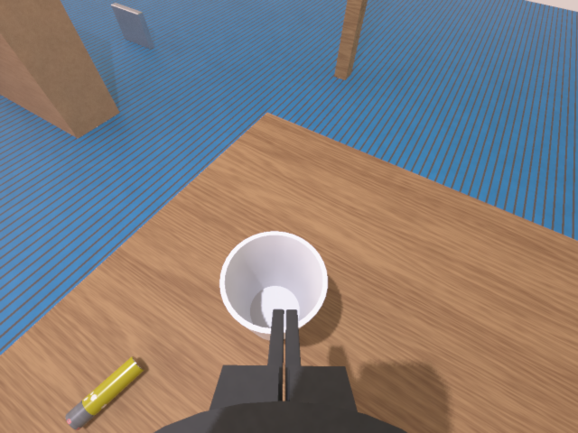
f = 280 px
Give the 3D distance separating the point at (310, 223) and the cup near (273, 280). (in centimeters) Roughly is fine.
8 centimeters

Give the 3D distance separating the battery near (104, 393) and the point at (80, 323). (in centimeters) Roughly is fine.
7 centimeters

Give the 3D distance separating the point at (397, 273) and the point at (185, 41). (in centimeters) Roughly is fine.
253 centimeters

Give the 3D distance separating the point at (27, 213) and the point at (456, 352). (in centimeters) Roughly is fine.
164 centimeters

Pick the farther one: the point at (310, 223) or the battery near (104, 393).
The point at (310, 223)

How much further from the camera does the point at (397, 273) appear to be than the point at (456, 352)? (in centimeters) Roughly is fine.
4 centimeters

